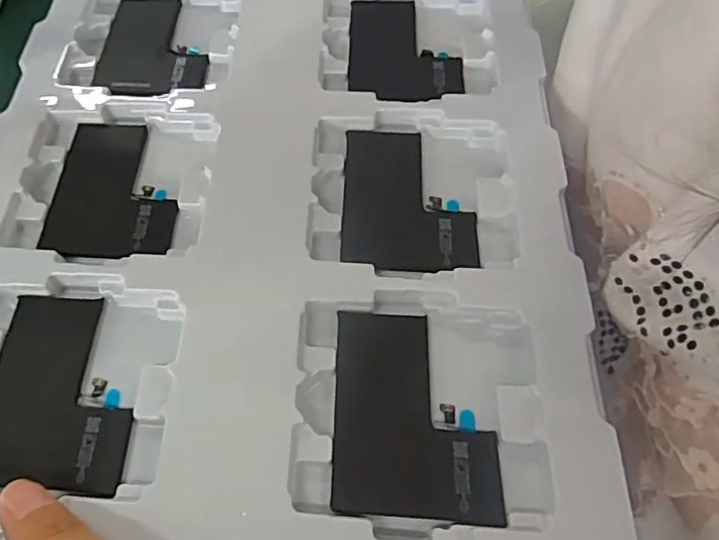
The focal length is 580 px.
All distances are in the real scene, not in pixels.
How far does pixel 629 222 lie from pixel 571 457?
0.093 m

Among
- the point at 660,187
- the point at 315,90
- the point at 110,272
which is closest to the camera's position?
the point at 660,187

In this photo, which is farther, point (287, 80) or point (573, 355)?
point (287, 80)

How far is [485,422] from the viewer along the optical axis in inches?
9.10

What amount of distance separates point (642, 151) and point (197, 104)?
20.2 cm

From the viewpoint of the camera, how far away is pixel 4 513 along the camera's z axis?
0.586ft

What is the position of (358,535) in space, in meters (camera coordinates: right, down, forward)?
(-0.001, 0.090, 0.201)

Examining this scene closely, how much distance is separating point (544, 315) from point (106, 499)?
0.593 feet

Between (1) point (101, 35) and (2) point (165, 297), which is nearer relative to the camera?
(2) point (165, 297)

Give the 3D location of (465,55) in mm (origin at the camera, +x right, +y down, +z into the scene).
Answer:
(56, -117, 320)

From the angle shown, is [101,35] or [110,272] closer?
[110,272]

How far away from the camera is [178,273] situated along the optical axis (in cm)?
24.2

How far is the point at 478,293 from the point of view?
246 millimetres

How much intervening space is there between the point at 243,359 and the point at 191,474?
0.151 ft

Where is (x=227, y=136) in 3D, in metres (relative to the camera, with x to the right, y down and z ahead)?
(-0.066, -0.067, 0.280)

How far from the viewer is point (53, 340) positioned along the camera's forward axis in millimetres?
233

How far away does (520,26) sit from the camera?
322 millimetres

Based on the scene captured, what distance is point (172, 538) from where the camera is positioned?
0.195m

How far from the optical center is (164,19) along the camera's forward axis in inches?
12.93

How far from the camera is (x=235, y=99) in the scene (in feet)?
0.949

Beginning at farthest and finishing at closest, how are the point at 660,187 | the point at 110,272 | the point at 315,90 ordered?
the point at 315,90 > the point at 110,272 > the point at 660,187

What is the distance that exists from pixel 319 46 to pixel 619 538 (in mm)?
259

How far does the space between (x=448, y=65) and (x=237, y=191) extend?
140mm
